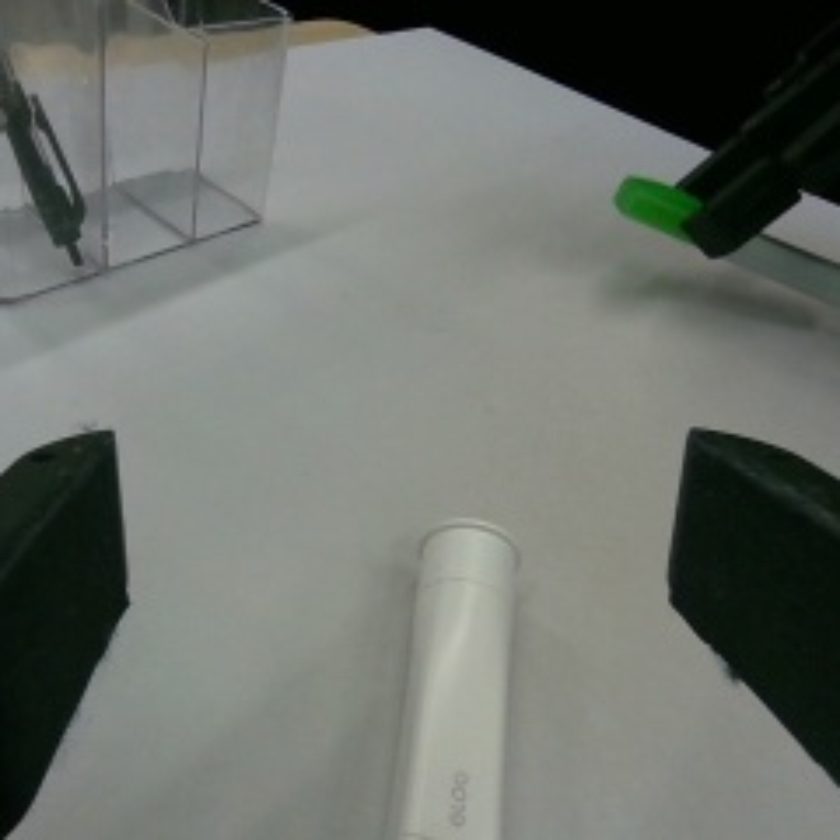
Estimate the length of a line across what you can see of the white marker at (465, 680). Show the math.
Real size ≈ 2.2 cm
Opposite edges: (408, 677), (510, 683)
Size in pixels = √((510 - 408)² + (683 - 677)²) = 102 px
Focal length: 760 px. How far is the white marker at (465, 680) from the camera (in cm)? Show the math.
Distance = focal length · real size / size in pixels = 760 · 2.2 / 102 = 16.4 cm
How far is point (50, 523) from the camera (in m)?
0.076
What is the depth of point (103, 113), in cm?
24.1
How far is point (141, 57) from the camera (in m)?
0.241
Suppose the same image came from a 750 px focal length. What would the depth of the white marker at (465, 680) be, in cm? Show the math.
Distance = focal length · real size / size in pixels = 750 · 2.2 / 102 = 16.2 cm
